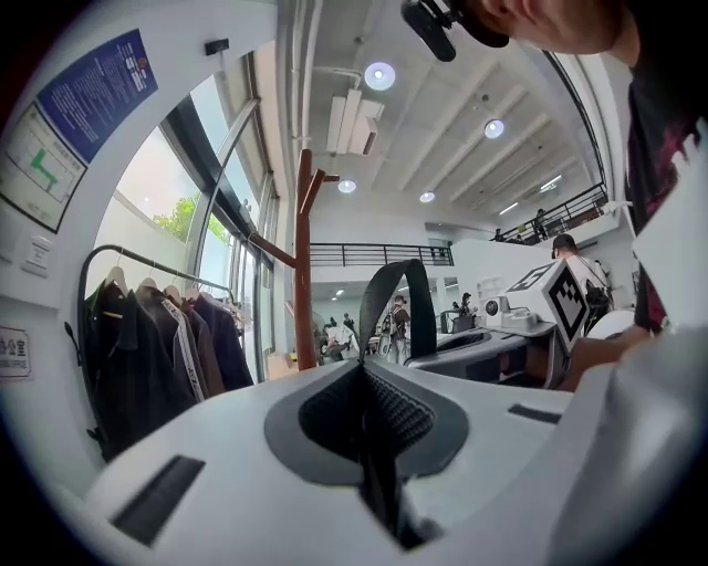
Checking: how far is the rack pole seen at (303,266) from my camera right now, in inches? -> Approximately 11.3 inches.
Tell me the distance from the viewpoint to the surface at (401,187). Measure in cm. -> Approximately 554.1 centimeters.
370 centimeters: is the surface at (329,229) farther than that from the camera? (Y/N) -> Y.
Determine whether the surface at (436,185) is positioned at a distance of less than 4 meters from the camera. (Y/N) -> N.
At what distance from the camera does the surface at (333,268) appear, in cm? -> Approximately 505.9 centimeters.
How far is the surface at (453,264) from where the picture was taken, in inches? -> Approximately 246.6 inches.
